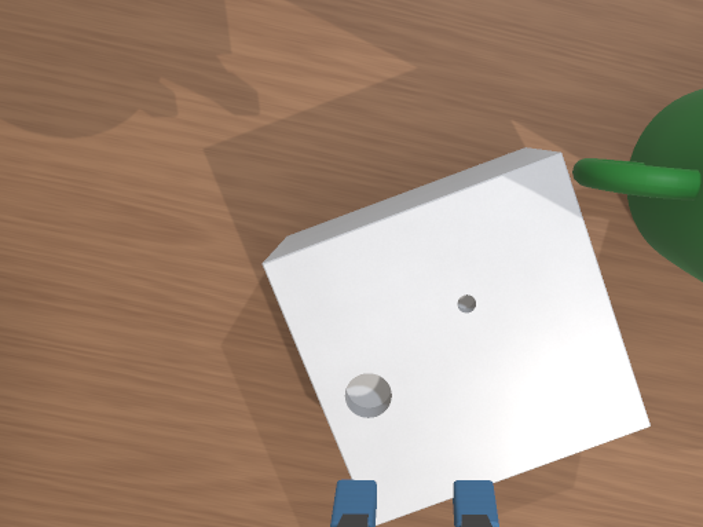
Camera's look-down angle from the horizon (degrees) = 80
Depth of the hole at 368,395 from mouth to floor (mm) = 10
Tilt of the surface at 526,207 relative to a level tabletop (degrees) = 0
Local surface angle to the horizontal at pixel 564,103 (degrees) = 0
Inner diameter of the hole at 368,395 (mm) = 16
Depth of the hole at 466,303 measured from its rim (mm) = 7
